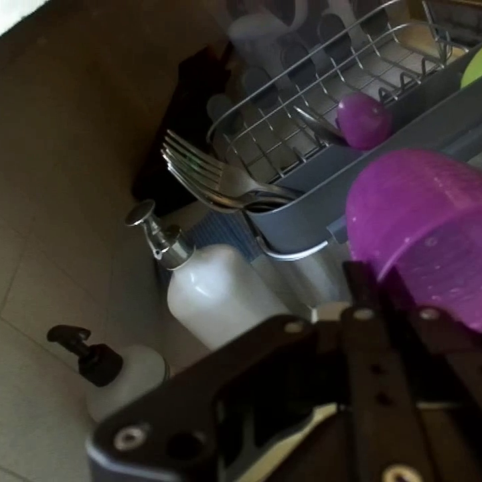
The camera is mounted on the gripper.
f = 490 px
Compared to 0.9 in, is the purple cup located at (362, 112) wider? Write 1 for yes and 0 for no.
1
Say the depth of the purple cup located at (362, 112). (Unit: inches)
Its depth is about 12.8 in.
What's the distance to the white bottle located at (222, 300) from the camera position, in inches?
Somewhere near 15.3 in.
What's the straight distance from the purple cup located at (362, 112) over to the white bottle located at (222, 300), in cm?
I get 17.7 cm.
